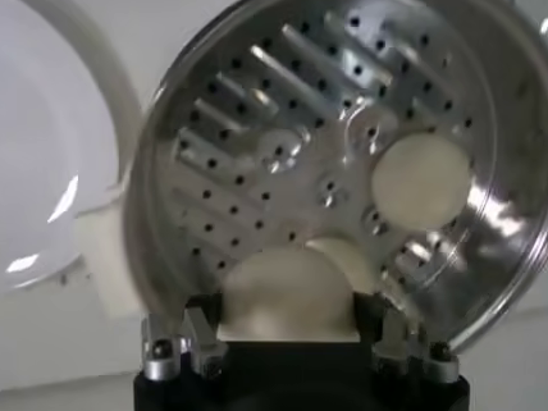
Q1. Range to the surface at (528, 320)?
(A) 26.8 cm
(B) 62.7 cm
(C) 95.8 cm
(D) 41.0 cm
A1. B

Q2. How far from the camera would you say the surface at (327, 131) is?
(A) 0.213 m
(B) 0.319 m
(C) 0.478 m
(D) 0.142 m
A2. B

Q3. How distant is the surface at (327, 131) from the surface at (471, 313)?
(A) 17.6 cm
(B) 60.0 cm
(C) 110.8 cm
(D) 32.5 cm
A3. A

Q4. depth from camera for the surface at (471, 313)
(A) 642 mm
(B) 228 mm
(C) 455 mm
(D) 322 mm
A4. D

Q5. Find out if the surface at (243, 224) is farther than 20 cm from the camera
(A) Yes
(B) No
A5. A

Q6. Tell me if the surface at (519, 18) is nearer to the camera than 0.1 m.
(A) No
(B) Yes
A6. A

